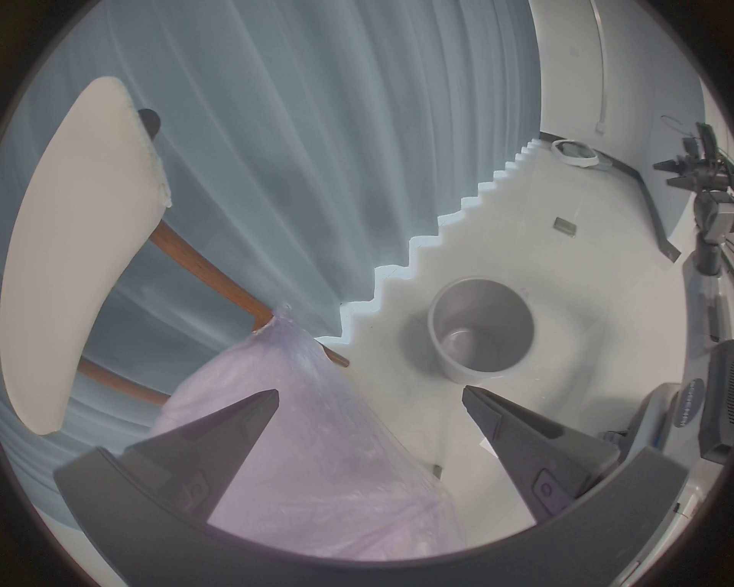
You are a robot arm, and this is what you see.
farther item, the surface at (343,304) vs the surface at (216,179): surface at (343,304)
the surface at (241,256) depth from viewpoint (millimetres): 357
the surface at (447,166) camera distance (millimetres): 660
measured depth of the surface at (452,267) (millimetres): 740
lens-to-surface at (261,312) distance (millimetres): 321
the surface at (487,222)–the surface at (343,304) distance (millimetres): 756
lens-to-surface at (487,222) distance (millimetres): 807
